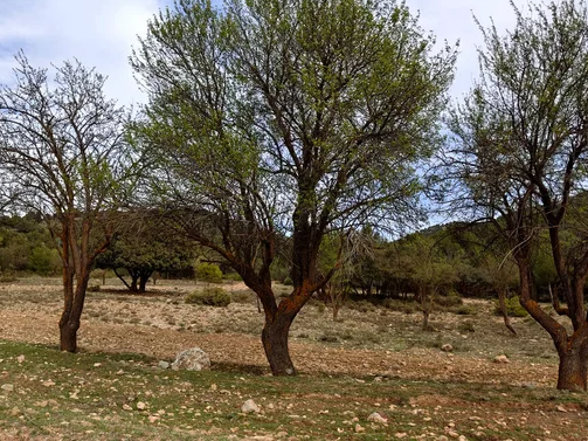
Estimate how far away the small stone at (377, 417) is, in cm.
728.9
